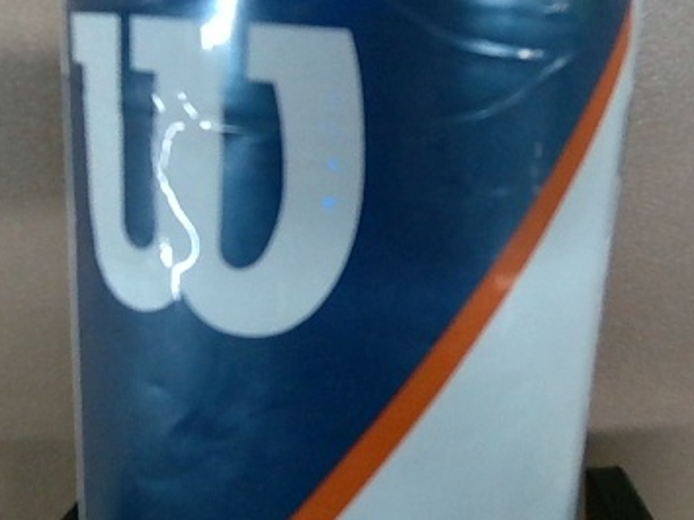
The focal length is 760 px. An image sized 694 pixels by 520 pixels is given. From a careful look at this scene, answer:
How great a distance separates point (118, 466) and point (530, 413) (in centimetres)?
5.2

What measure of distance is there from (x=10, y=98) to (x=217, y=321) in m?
0.074

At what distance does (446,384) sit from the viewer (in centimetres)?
8.9

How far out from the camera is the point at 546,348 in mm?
94

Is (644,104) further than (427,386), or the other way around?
(644,104)

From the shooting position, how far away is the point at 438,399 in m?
0.090

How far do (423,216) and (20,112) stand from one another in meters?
0.086

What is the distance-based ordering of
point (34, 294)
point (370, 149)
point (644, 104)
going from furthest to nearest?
point (34, 294), point (644, 104), point (370, 149)

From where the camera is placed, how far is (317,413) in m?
0.088

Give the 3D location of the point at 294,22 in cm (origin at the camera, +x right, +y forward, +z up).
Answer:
(-0.5, 7.7, 2.4)

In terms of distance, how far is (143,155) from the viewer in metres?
0.086

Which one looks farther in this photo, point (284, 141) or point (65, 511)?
point (65, 511)

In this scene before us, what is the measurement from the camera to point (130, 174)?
0.088 meters

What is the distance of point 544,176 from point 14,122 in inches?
3.77

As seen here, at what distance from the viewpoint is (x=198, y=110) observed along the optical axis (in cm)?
8.2

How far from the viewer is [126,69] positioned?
85mm

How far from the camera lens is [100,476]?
10.3 centimetres

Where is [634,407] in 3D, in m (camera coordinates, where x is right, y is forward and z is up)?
(0.055, 0.141, -0.028)

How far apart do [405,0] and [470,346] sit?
40 mm

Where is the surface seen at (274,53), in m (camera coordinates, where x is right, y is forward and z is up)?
(-0.007, 0.078, 0.021)

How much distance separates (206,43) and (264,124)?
0.034ft

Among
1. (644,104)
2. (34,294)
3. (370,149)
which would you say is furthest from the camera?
(34,294)
